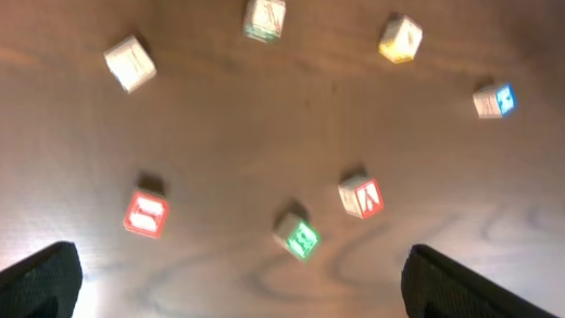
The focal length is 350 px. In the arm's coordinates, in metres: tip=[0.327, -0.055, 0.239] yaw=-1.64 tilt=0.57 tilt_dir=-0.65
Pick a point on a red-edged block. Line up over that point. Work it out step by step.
Red-edged block: pixel (147, 212)
Going straight down, the gripper lands at: (148, 175)
Offset right in the picture ~ -0.004 m
Offset up in the picture ~ -0.028 m
Picture right, in the arm's axes = (cos(yaw), sin(yaw)) = (cos(-1.64), sin(-1.64)) = (-0.069, -0.998)
Picture up, in the arm's axes = (-sin(yaw), cos(yaw)) = (0.998, -0.069)
Move = offset right * picture right + offset up * picture up = -0.004 * (-0.069, -0.998) + (-0.028) * (0.998, -0.069) = (-0.028, 0.006) m
Goal = tip + move = (0.327, -0.055) + (-0.028, 0.006) = (0.299, -0.049) m
Length of the move = sqrt((-0.028)**2 + 0.006**2) = 0.029 m
Lined up before the move (within 0.02 m)? 0.029 >= 0.02, so no
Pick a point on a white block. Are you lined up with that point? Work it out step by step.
White block: pixel (399, 46)
Going straight down, the gripper lands at: (148, 175)
Offset right in the picture ~ 0.262 m
Offset up in the picture ~ 0.138 m
Picture right, in the arm's axes = (cos(yaw), sin(yaw)) = (cos(-1.64), sin(-1.64)) = (-0.069, -0.998)
Picture up, in the arm's axes = (-sin(yaw), cos(yaw)) = (0.998, -0.069)
Move = offset right * picture right + offset up * picture up = 0.262 * (-0.069, -0.998) + 0.138 * (0.998, -0.069) = (0.120, -0.271) m
Goal = tip + move = (0.327, -0.055) + (0.120, -0.271) = (0.447, -0.326) m
Length of the move = sqrt(0.120**2 + (-0.271)**2) = 0.296 m
Lined up (within 0.02 m)? 0.296 >= 0.02, so no
